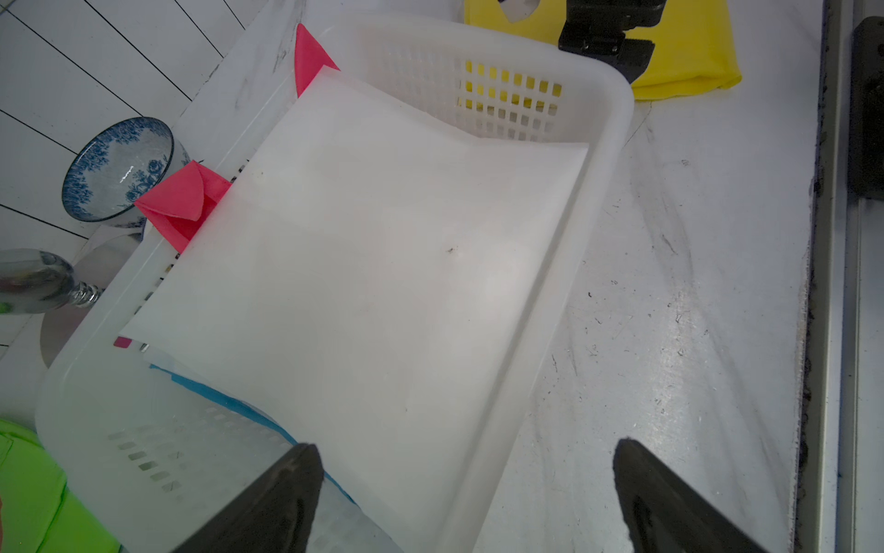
(1) If I wanted my jaws lined up with the white basket at (x=158, y=455), how far would I slide sideways, in centimeters? No need to be exact.
Solution: Left 17 centimetres.
(2) Along the gripper's pointing direction, how far is the fingertip plane from the white basket at (x=158, y=455), in centimeters? No need to be exact.
Solution: About 5 centimetres.
(3) how far r the fingers from the yellow sheet at (x=692, y=66)
Measure in centimeters. No need to be exact.
Solution: About 39 centimetres.
(4) Find how much the white basket at (x=158, y=455) is above or below the end effector axis, per the wrist camera. Measure in centimeters. No need to be exact.
Solution: Down 8 centimetres.
